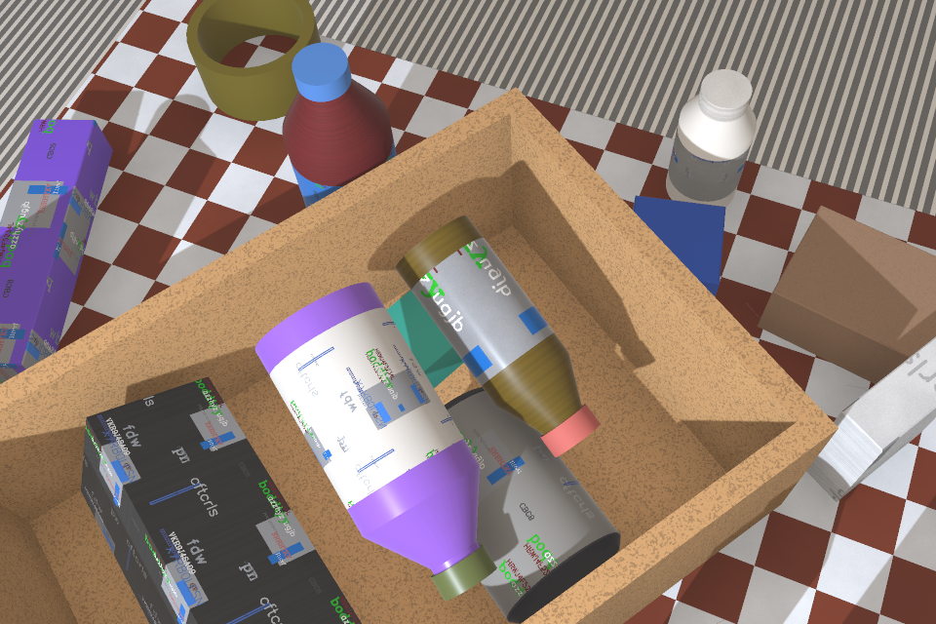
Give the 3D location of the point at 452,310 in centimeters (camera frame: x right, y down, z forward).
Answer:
(-0.8, -0.1, 51.5)

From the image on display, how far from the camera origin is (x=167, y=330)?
1.739 feet

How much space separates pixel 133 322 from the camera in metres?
0.518

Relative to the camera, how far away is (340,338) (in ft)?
1.545

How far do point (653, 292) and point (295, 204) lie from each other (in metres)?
0.278

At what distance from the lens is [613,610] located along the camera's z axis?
1.582ft

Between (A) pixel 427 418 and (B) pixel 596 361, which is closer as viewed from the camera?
(A) pixel 427 418

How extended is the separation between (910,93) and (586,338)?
111.8 cm

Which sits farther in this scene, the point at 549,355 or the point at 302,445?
the point at 302,445

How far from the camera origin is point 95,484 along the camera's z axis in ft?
1.770

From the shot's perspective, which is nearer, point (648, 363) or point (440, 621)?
point (440, 621)

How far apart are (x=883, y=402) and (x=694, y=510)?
13.2 centimetres

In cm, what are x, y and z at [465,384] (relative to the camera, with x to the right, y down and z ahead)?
(-0.2, 4.5, 61.9)

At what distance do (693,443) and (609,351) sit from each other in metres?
0.077

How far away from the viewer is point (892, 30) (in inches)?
61.80

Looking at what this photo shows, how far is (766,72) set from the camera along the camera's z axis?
1.543m

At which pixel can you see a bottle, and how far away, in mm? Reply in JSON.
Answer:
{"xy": [497, 332], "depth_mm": 509}

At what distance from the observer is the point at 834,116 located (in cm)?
149.7
